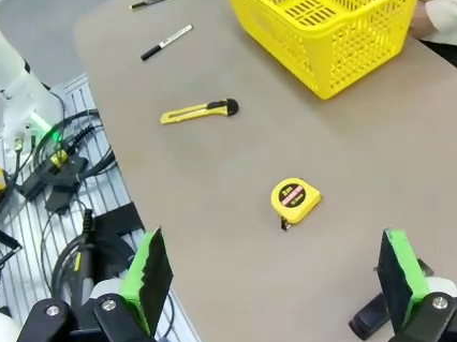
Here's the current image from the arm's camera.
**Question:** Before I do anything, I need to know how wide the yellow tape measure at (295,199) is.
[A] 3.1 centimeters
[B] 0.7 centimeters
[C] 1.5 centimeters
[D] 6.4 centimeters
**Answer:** [D]

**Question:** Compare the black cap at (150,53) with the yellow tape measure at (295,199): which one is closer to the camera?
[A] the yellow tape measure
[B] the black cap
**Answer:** [A]

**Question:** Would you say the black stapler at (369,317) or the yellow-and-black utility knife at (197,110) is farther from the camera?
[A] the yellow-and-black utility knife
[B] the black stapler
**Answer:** [A]

